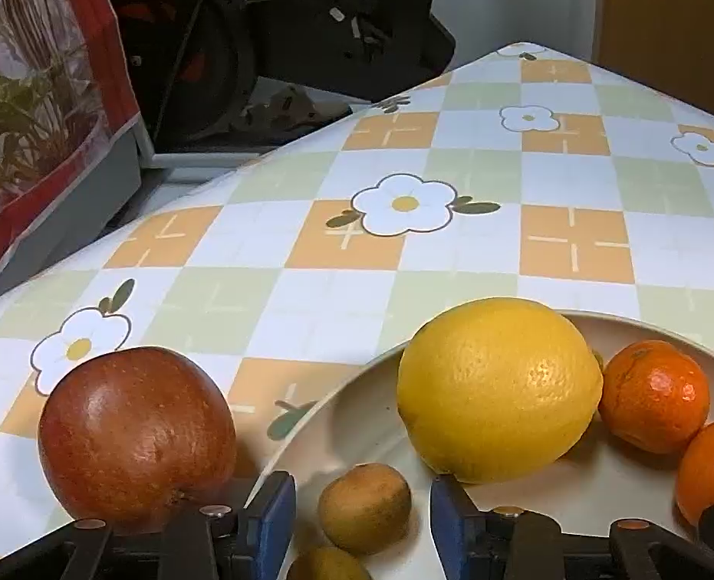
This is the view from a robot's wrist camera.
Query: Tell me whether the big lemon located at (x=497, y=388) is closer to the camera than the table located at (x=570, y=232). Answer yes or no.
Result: yes
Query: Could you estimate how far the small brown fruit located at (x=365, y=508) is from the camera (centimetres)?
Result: about 15.4 cm
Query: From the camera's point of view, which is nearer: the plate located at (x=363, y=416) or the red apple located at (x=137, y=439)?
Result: the red apple
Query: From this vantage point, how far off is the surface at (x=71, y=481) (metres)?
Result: about 0.148 m
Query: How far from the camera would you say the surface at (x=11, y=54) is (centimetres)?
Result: about 75.7 cm
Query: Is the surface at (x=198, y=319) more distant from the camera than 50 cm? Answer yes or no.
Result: no
